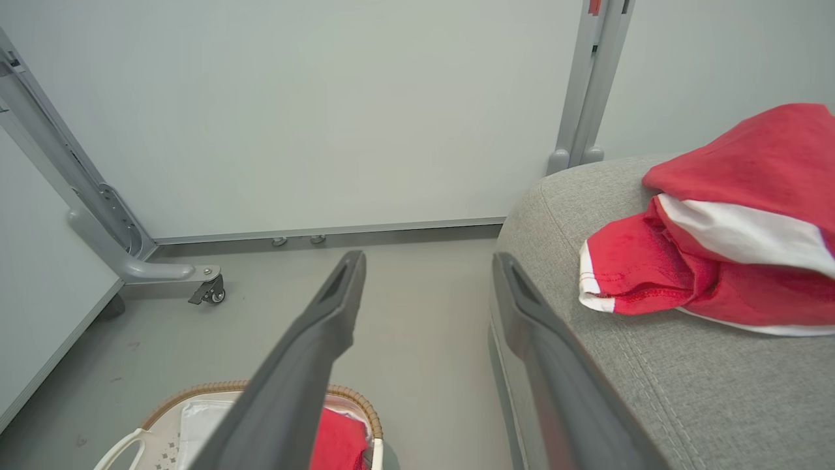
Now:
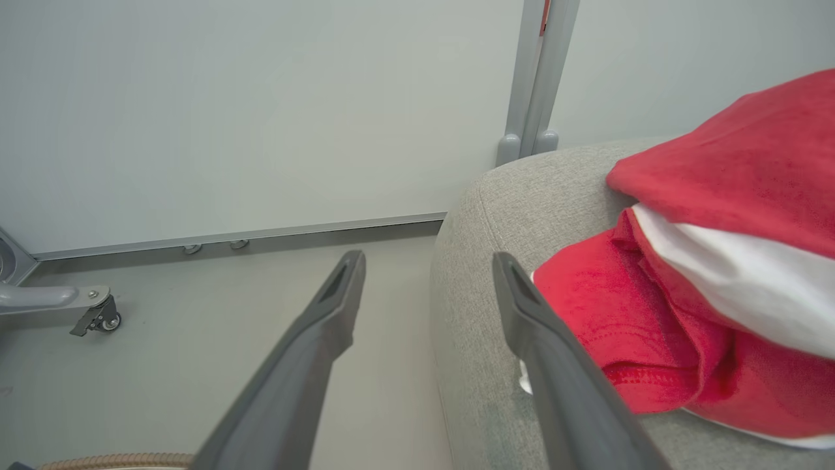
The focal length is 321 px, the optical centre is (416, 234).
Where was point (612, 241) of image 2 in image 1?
[644, 219]
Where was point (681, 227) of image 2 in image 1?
[685, 202]
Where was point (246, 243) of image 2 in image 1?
[324, 238]
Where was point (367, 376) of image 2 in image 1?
[431, 350]
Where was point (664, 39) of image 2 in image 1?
[703, 67]
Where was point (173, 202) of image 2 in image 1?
[274, 200]
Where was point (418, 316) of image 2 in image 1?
[473, 305]
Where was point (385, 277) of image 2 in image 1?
[443, 271]
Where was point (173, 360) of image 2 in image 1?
[269, 328]
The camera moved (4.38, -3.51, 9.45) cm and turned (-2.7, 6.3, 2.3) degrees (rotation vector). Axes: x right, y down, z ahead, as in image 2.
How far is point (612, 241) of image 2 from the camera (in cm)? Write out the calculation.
In image 1: (644, 219)
Lens distortion: small
Without the rotation = (644, 219) rotated by (2.7, -6.3, -2.3) degrees = (594, 197)
Parallax in y = 197 - 241 = -44 px
Pixels from centre = 197 - 234 = -37 px
Depth = (focal length * move down - pixels from centre * move ahead) / parallax = (321 * (-3.51) - (-37) * 9.45) / (-44) = (-1126.71 - (-349.65)) / (-44) = -777.06 / (-44) = 17.7 cm
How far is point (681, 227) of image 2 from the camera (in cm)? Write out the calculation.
In image 1: (685, 202)
Lens distortion: small
Without the rotation = (685, 202) rotated by (2.7, -6.3, -2.3) degrees = (630, 180)
Parallax in x = 630 - 681 = -51 px
Pixels from centre = 630 - 416 = 214 px
Depth = (focal length * move right - pixels from centre * move ahead) / parallax = (321 * 4.38 - 214 * 9.45) / (-51) = (1405.98 - 2022.3) / (-51) = -616.32 / (-51) = 12.1 cm
